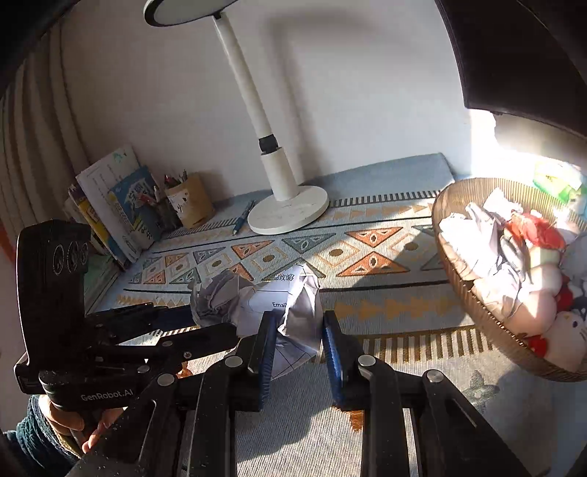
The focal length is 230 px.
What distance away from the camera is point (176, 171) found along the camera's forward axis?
52.3cm

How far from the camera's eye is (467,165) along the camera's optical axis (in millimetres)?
343

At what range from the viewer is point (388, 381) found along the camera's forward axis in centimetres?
6.5

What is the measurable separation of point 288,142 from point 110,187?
1.600 ft

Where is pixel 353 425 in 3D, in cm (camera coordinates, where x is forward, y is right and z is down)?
(13.5, 4.4, 12.6)

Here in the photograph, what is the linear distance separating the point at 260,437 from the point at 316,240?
26.3cm

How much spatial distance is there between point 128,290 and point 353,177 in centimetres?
54.7

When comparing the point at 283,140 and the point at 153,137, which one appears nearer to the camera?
the point at 283,140

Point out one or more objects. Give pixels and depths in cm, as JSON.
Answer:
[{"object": "printed crumpled paper sheet", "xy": [293, 308], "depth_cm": 10.5}]

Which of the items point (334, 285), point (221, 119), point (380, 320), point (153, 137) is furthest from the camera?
point (153, 137)

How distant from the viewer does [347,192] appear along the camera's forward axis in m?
0.412

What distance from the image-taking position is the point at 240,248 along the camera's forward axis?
0.378m

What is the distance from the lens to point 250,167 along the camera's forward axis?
19.15 inches

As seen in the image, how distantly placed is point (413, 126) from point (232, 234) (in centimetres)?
41.8

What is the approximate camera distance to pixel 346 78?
1.012ft

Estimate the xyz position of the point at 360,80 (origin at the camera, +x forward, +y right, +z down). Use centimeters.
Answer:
(30.4, 11.8, -33.0)

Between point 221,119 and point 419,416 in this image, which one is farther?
point 221,119

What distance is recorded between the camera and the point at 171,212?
546 mm
